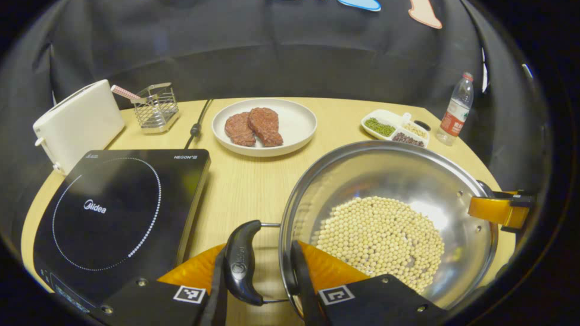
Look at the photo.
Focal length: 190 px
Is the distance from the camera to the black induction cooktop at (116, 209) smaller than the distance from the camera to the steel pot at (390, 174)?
Yes

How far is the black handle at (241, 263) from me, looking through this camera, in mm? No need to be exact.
106mm

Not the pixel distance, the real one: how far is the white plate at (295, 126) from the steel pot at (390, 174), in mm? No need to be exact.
228mm

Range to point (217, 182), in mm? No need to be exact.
274mm

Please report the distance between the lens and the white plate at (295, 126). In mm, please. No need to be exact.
396mm

